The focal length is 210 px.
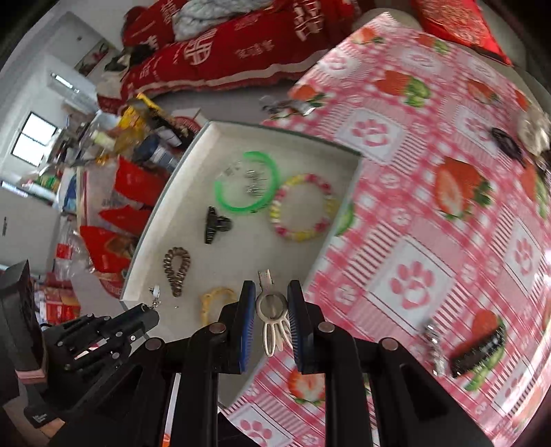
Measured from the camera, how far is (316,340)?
0.075 m

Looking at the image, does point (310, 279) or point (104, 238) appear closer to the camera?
point (310, 279)

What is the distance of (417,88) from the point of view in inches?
7.71

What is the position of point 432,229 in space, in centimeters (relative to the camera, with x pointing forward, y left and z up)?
(16.4, -15.9, 0.5)

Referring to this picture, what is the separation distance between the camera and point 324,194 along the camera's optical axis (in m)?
0.206

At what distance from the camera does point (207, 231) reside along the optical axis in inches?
8.99

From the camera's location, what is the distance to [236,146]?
26.1 cm

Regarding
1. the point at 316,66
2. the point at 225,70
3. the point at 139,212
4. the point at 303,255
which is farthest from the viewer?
the point at 225,70

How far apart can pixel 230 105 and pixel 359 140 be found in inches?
45.80

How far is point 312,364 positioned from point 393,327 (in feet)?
0.461

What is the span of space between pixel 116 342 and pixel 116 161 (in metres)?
0.740

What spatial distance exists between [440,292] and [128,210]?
532 mm

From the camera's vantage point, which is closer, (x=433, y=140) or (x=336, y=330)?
(x=336, y=330)

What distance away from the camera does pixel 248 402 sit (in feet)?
0.611

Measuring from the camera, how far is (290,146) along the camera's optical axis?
22.4cm

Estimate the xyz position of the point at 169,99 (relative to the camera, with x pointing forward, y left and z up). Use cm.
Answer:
(146.6, 90.6, 121.9)

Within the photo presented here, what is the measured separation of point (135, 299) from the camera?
0.862 feet

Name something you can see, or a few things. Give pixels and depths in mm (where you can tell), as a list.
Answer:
- silver chain [434, 347]
- black barrette [477, 351]
- strawberry-print tabletop [430, 220]: 166 mm
- pale hair clip [272, 309]: 127 mm
